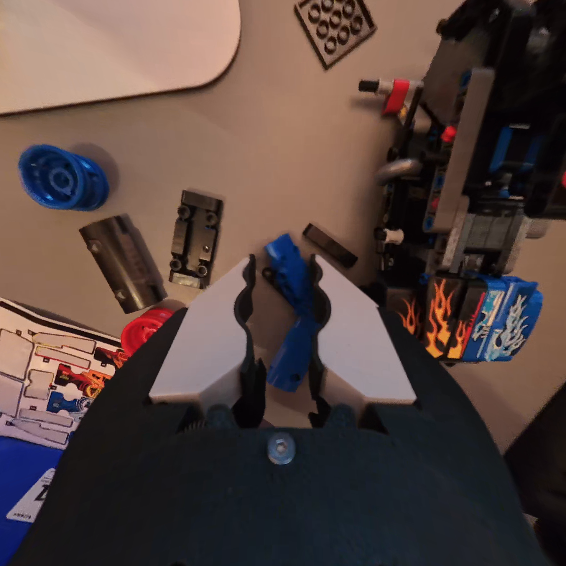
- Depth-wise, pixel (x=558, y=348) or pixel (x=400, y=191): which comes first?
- Pixel (x=400, y=191)
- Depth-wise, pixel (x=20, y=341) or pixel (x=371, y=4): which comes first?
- Pixel (x=371, y=4)
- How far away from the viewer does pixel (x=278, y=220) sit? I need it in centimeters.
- 15.0 centimeters
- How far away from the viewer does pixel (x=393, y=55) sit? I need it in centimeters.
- 13.1 centimeters
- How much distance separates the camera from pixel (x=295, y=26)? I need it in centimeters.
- 12.6 centimeters
